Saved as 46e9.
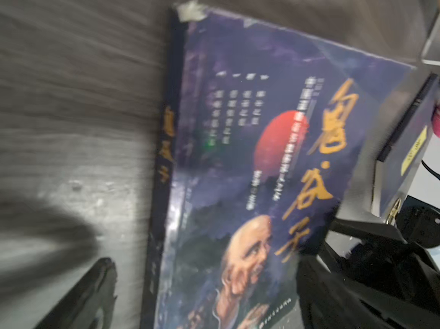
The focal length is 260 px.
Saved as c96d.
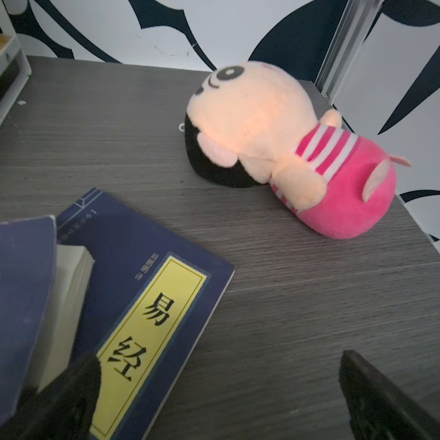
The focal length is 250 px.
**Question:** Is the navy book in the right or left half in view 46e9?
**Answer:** right

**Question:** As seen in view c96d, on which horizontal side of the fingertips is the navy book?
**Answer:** left

